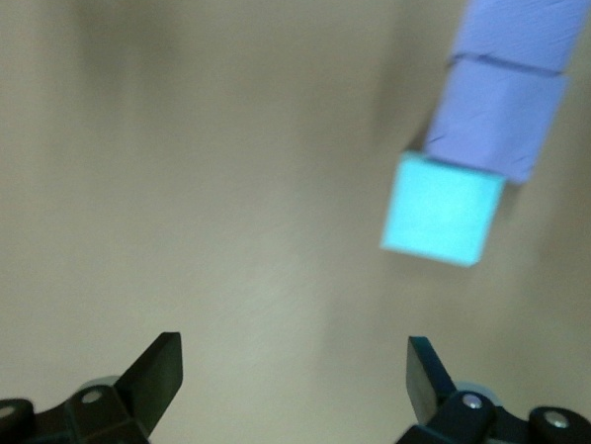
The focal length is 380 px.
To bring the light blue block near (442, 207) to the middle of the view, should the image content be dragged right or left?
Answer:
Left
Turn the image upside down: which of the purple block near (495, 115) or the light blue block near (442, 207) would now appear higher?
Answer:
The light blue block
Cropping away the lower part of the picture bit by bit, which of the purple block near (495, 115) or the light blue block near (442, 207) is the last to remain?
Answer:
The purple block
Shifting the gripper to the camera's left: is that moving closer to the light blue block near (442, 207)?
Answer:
No
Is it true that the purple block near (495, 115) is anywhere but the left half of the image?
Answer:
Yes
